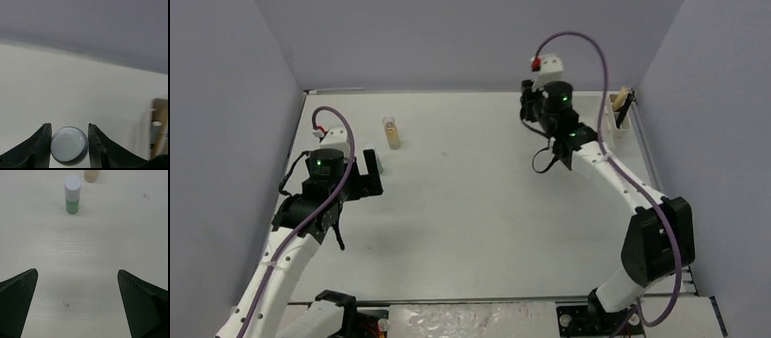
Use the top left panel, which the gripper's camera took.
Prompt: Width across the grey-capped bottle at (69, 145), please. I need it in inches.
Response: 1.0 inches

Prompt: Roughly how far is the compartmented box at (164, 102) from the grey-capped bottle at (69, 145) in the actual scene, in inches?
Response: 8.9 inches

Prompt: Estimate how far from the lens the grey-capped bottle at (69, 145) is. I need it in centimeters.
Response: 12.2 centimeters

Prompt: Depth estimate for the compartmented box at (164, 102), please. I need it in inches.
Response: 11.3 inches

